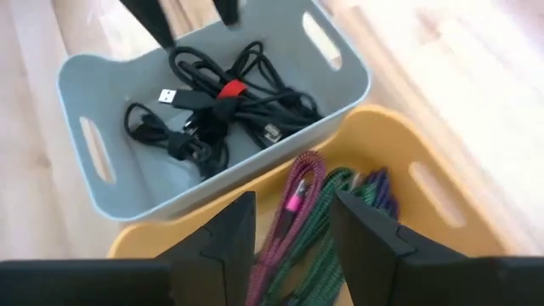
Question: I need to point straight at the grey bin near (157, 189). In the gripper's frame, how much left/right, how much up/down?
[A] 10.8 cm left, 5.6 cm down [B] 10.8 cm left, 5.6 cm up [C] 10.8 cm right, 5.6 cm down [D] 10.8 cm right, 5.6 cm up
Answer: A

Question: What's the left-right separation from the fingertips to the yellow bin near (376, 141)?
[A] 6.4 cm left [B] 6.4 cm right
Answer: B

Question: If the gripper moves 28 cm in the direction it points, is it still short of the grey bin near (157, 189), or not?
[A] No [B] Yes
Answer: A

